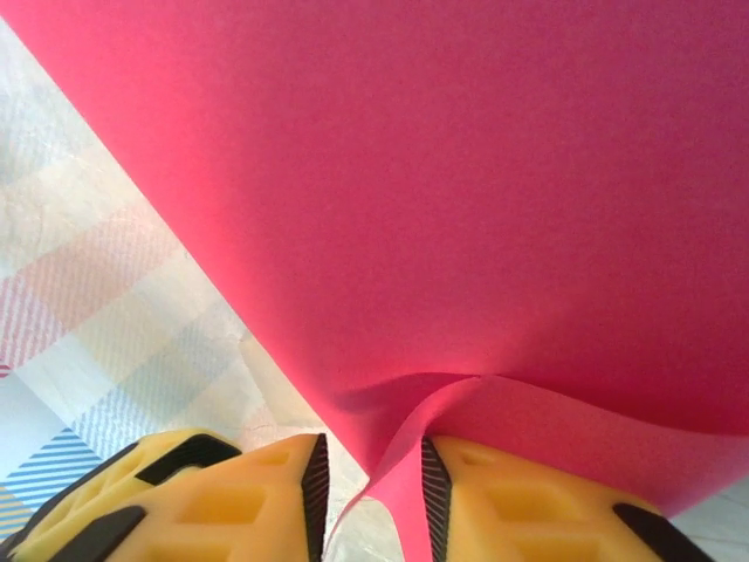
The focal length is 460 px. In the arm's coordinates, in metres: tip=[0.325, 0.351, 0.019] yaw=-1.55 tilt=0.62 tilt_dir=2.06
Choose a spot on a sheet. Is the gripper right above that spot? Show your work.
Sheet: at (445, 176)
Spot straight below the gripper: (385, 442)
Offset right in the image: about 0.006 m
Offset up in the image: about 0.061 m
Image right, in the arm's axes = (cos(yaw), sin(yaw)) = (cos(-1.55), sin(-1.55)) = (0.021, -1.000)
Image up, in the arm's axes = (-sin(yaw), cos(yaw)) = (1.000, 0.021)
Move = offset right * image right + offset up * image up = 0.006 * (0.021, -1.000) + 0.061 * (1.000, 0.021) = (0.061, -0.005) m
New position = tip + move = (0.325, 0.351) + (0.061, -0.005) = (0.386, 0.346) m
Distance to move = sqrt(0.061^2 + (-0.005)^2) = 0.061 m
Lined up (within 0.02 m)? 0.061 >= 0.02, so no
